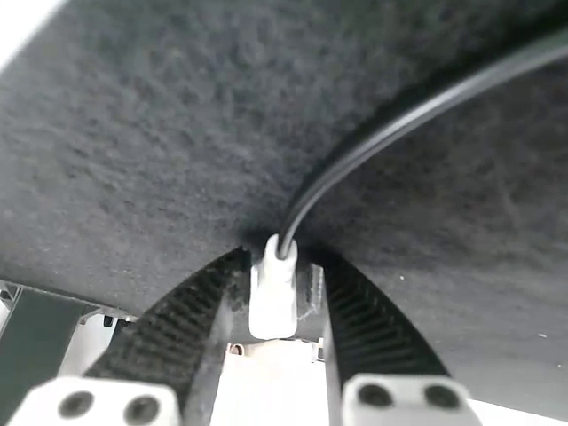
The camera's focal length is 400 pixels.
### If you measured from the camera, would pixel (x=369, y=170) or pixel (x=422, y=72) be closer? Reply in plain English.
Pixel (x=422, y=72) is the nearer one.

